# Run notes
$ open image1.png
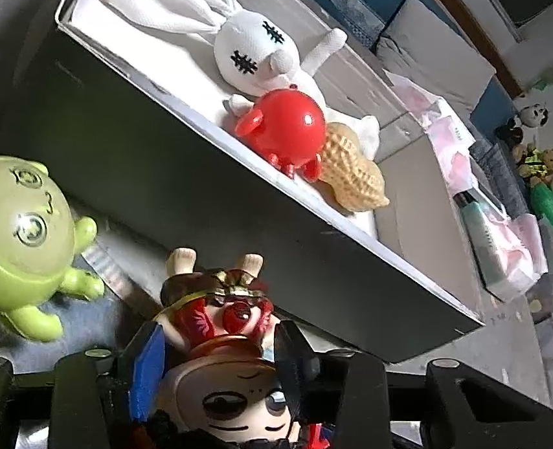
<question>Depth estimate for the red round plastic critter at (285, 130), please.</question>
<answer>27.1 cm</answer>
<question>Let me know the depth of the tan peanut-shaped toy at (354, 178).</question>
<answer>32.6 cm</answer>
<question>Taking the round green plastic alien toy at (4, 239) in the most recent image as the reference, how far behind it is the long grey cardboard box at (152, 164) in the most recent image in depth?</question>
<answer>5.7 cm</answer>
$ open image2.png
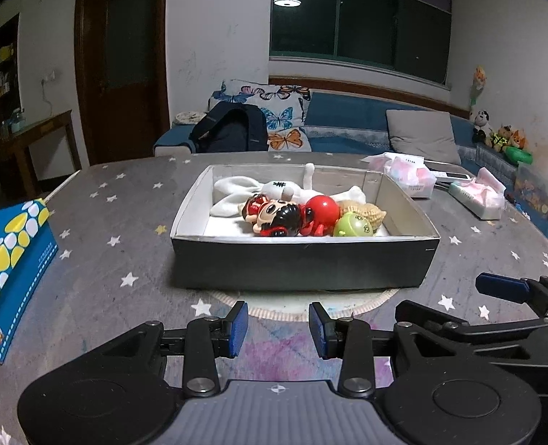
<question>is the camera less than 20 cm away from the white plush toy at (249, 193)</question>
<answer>No</answer>
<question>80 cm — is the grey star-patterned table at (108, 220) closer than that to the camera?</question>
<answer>Yes</answer>
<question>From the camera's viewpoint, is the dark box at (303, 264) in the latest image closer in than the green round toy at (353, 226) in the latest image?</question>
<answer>Yes</answer>
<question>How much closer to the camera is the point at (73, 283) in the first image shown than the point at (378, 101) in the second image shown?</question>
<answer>168.9 cm</answer>
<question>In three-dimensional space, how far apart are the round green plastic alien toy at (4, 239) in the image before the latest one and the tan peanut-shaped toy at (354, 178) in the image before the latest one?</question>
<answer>24.9 cm</answer>
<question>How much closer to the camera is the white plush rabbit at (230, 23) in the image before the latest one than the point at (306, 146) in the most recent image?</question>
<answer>134.5 cm</answer>
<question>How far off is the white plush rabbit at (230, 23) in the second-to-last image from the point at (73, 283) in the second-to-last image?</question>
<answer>20.2 cm</answer>
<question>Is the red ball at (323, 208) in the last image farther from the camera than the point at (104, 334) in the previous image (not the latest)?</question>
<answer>Yes</answer>
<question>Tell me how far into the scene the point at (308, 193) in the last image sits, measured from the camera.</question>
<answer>39.3 cm</answer>
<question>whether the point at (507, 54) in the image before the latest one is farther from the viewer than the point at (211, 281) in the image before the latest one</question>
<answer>Yes</answer>
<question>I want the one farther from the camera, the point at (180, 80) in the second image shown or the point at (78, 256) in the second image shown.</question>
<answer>The point at (180, 80) in the second image shown</answer>
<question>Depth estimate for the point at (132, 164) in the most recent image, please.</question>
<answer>61.9 cm</answer>
